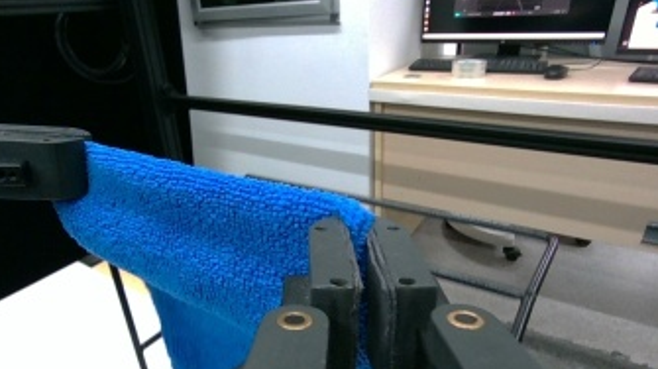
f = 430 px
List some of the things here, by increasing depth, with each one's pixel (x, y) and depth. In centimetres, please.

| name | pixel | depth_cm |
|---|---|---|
| black computer mouse | [552, 71] | 125.9 |
| black keyboard | [519, 65] | 140.0 |

